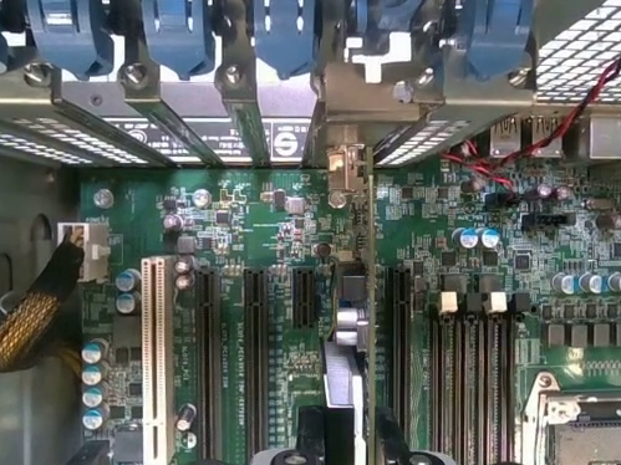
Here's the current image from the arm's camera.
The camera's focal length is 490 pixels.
Compute the depth of the motherboard at pixel 270,240 in camera coordinates. (Unit: cm) 21.3
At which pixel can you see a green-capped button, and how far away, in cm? not in this picture
How far does the point at 215,210 sit from the point at 214,317, in cm? 4.6
